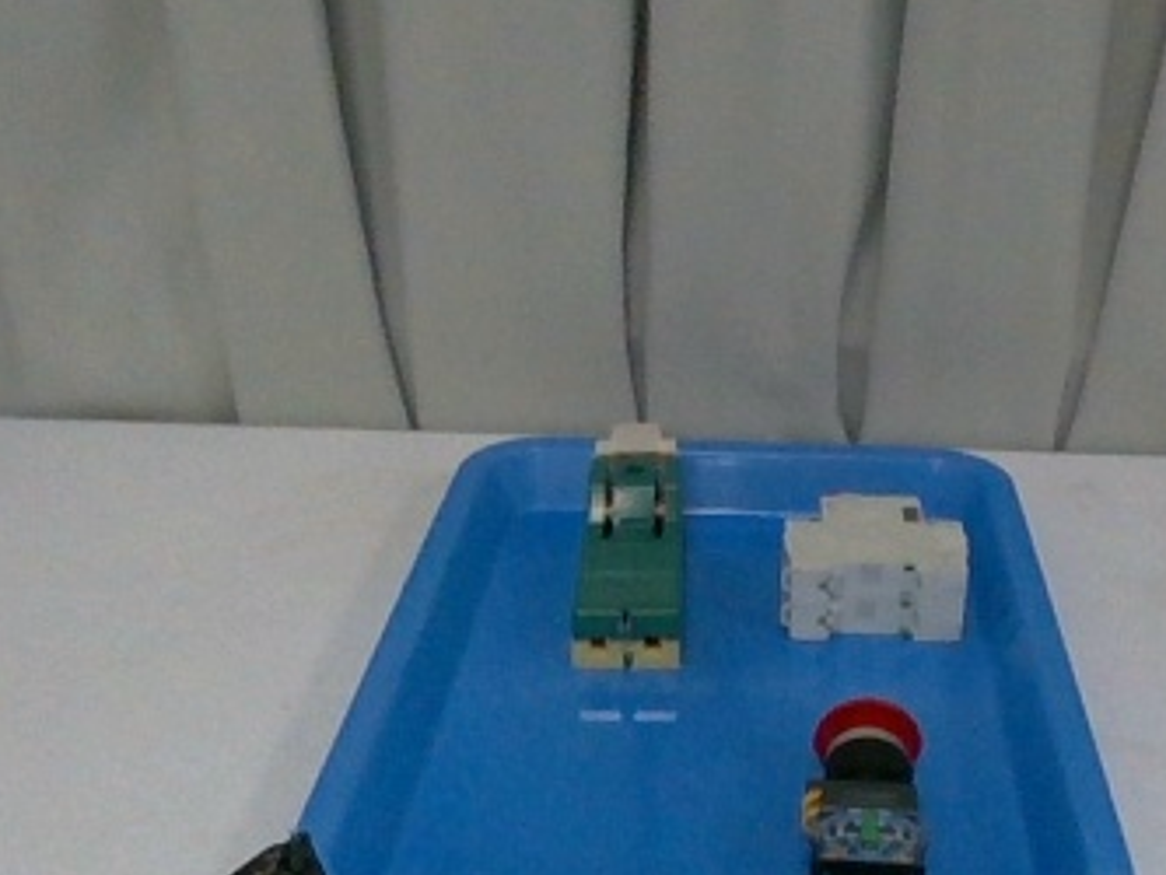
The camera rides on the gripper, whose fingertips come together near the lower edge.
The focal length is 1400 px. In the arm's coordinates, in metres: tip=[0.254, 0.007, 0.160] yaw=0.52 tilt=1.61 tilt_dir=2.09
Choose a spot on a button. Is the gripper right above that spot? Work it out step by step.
Button: pixel (870, 813)
Where the gripper would land: below the picture
Gap right in the picture ≈ 0.036 m
Gap up in the picture ≈ 0.279 m
Picture right, in the arm's axes = (cos(yaw), sin(yaw)) = (cos(0.52), sin(0.52)) = (0.868, 0.497)
Picture up, in the arm's axes = (-sin(yaw), cos(yaw)) = (-0.497, 0.868)
Move = gap right × picture right + gap up × picture up = 0.036 × (0.868, 0.497) + 0.279 × (-0.497, 0.868) = (-0.107, 0.260) m
Target = tip + move = (0.254, 0.007) + (-0.107, 0.260) = (0.147, 0.267) m
Distance to move = √((-0.107)² + 0.260²) = 0.281 m
Lined up (within 0.02 m)? 0.281 ≥ 0.02, so no
